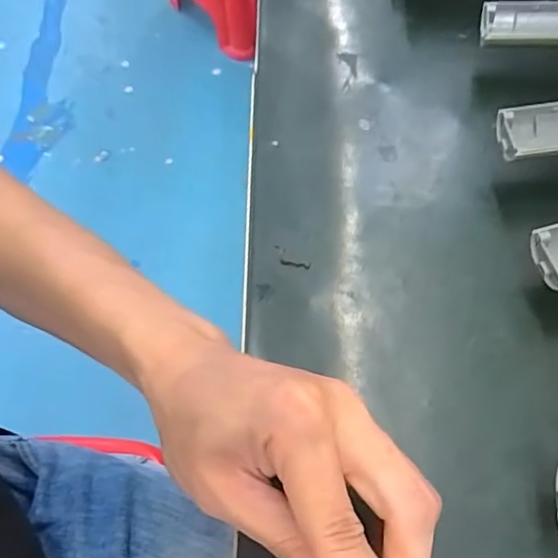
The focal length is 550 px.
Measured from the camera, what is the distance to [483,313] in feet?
0.91

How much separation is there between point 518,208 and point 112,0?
1.56 meters

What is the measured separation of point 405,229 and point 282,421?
0.17 metres

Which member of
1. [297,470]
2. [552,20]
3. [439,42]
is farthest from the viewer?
[439,42]

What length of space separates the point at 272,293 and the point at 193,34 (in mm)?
1392

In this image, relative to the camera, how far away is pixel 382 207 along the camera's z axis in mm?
319

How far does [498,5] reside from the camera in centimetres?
36.4

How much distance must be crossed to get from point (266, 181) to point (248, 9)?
1199mm

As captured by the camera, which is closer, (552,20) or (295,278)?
(295,278)

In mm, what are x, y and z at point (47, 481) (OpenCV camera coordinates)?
(-162, 145, 382)

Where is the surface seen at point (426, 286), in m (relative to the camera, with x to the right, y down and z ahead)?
(0.080, 0.006, 0.291)

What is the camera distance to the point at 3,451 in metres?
0.41

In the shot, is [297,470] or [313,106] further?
[313,106]

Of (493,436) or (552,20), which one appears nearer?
(493,436)

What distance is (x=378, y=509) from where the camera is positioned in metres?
0.17

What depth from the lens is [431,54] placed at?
402 mm

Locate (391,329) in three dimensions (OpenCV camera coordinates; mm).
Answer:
(58, 27, 275)

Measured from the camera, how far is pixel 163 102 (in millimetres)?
1446

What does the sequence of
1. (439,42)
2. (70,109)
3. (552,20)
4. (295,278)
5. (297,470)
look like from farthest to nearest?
(70,109), (439,42), (552,20), (295,278), (297,470)

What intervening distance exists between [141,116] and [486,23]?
1167 millimetres

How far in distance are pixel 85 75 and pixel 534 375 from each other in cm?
147.4

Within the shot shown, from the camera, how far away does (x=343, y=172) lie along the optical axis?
33.5 centimetres

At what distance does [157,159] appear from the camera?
132.7 centimetres
